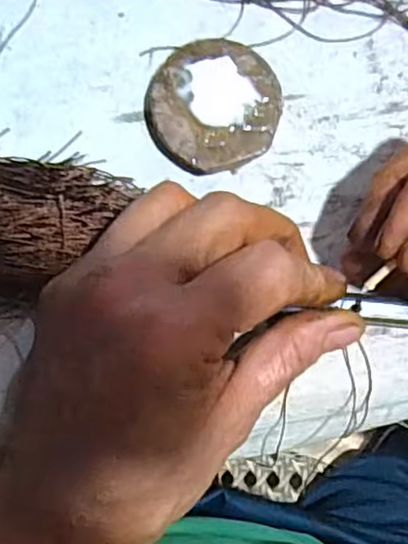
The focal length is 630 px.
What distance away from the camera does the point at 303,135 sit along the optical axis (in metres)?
0.245

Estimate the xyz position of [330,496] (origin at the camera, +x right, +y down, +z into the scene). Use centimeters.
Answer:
(9.5, 16.8, 46.3)

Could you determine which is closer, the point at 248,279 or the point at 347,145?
the point at 248,279

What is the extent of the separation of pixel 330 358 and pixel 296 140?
0.084 m

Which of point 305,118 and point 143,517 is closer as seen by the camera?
point 143,517

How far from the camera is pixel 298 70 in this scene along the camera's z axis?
0.816ft

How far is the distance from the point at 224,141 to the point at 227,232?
49 millimetres

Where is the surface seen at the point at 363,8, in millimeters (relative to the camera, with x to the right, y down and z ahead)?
(63, -103, 252)

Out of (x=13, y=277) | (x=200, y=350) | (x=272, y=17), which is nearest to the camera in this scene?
(x=200, y=350)

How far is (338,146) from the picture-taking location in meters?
0.244

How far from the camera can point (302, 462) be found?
0.503m

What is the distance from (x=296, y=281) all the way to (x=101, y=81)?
0.116m

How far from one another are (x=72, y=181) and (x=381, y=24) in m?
0.135

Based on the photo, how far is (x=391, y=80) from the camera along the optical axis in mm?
248

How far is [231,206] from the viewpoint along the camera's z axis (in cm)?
20.3

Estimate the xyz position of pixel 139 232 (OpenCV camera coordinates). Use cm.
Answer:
(-2.1, -1.3, 20.2)

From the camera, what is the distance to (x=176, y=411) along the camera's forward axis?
0.582ft

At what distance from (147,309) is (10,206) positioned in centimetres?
9.0

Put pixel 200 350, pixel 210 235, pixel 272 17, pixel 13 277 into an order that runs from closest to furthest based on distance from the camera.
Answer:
pixel 200 350 < pixel 210 235 < pixel 13 277 < pixel 272 17

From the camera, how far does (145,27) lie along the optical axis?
0.823 ft

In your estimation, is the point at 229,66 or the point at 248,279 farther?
the point at 229,66

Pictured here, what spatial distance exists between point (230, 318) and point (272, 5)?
141 mm

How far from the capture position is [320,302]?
0.206 metres
